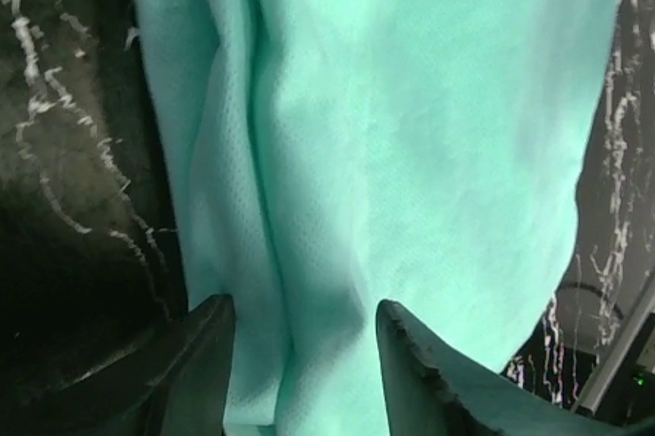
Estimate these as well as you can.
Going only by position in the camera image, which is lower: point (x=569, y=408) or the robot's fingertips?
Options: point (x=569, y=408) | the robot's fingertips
point (x=569, y=408)
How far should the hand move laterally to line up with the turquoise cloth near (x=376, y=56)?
2.0 centimetres right.
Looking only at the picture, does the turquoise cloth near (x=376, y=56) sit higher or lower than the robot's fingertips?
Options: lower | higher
higher
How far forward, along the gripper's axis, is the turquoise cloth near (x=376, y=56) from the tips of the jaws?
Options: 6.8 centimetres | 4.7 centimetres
6.8 centimetres
